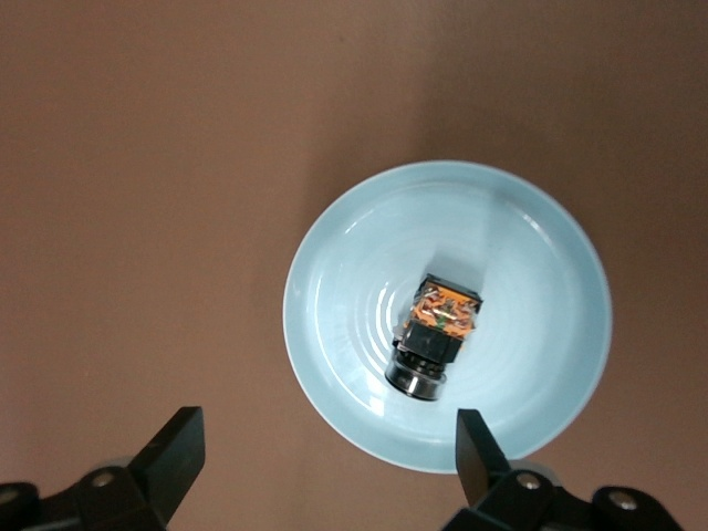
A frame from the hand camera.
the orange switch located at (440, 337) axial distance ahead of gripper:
7cm
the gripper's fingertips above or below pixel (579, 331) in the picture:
Below
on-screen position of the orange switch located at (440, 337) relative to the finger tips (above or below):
Above
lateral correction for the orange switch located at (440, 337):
Right
